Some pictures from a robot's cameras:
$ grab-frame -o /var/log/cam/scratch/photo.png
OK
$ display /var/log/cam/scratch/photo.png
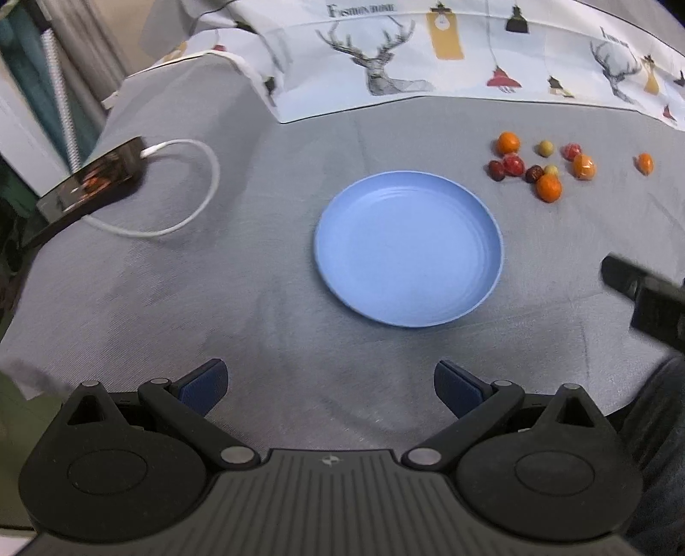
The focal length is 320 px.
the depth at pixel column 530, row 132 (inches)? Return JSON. {"estimate_in": 16.3}
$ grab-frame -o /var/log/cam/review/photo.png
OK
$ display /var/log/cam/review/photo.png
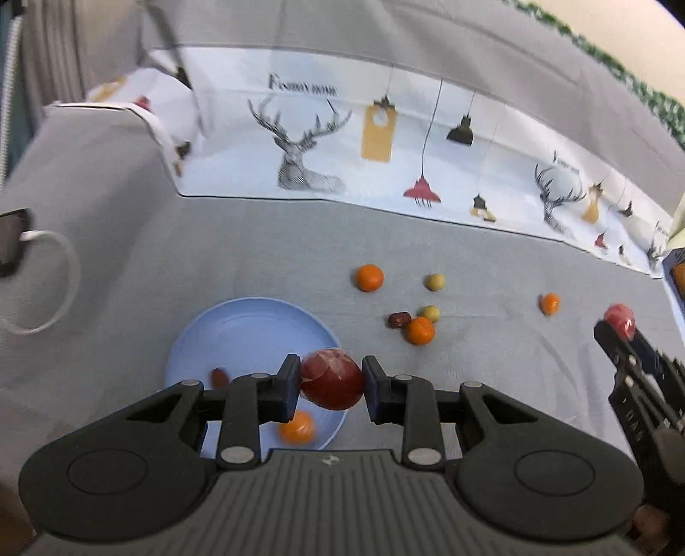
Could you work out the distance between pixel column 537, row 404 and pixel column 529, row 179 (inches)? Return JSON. {"estimate_in": 19.3}
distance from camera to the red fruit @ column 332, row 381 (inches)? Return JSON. {"estimate_in": 5.2}
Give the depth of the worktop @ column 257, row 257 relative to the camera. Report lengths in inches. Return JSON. {"estimate_in": 17.3}
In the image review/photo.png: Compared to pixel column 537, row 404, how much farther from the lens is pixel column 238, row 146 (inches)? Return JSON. {"estimate_in": 6.0}
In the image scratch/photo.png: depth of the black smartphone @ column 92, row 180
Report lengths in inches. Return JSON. {"estimate_in": 8.4}
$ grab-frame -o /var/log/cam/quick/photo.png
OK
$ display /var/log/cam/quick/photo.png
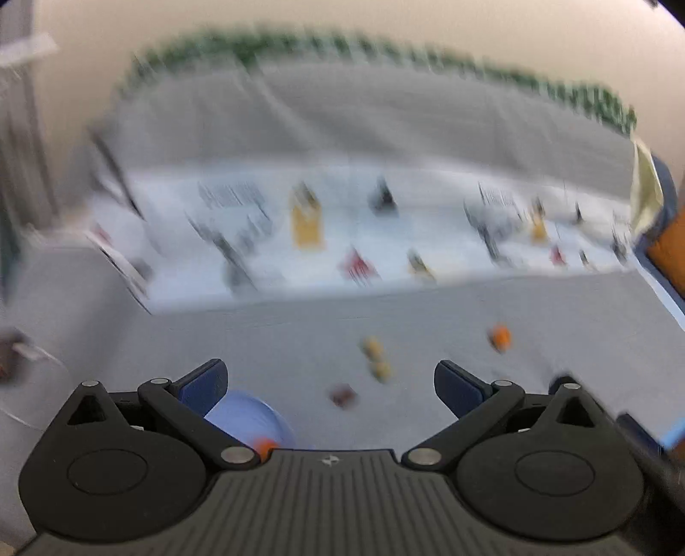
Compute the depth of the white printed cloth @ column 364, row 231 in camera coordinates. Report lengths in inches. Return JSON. {"estimate_in": 27.6}
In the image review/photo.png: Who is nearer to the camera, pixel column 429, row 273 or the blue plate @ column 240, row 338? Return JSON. {"estimate": "blue plate @ column 240, row 338"}
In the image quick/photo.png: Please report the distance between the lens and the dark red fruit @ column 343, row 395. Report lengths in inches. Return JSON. {"estimate_in": 18.4}
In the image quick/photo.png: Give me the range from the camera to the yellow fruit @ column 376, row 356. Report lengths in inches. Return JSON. {"estimate_in": 20.7}
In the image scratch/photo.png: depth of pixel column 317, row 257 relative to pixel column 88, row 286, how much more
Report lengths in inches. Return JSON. {"estimate_in": 5.4}
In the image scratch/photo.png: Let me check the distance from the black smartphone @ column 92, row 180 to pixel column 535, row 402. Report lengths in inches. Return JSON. {"estimate_in": 13.3}
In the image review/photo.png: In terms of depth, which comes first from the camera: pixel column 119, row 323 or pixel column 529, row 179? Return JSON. {"estimate": "pixel column 119, row 323"}
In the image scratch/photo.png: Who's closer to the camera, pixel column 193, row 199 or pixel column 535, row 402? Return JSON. {"estimate": "pixel column 535, row 402"}
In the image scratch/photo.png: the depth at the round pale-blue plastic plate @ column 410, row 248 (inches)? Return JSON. {"estimate_in": 13.2}
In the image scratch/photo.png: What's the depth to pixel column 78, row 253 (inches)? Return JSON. {"estimate_in": 7.6}
